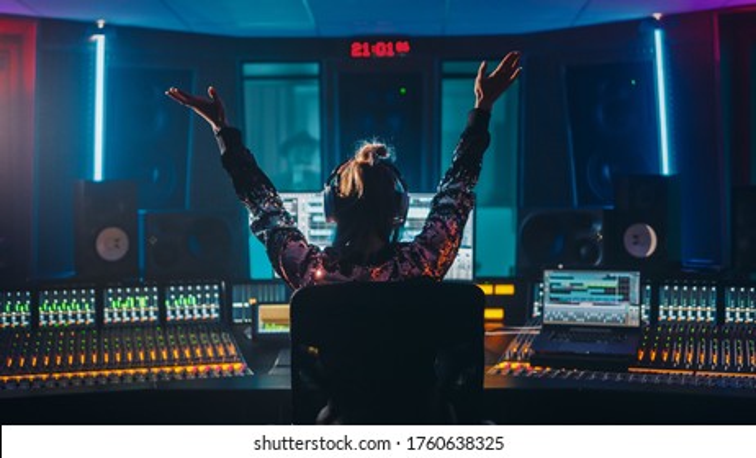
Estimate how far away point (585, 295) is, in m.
3.148
